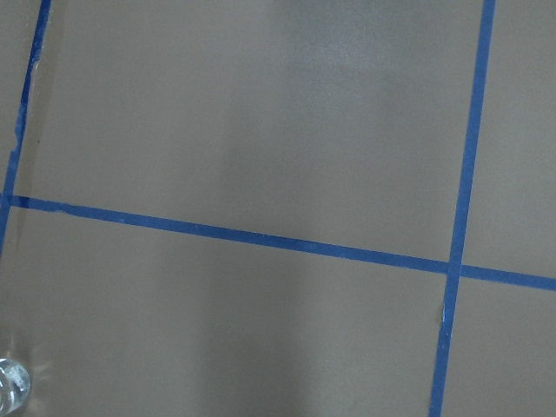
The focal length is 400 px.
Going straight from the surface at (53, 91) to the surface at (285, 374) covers 33 cm.
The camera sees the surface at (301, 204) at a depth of 35 cm.
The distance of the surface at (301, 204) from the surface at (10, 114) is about 28 cm.
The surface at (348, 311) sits 34 cm from the camera.
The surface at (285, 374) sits 34 cm from the camera.
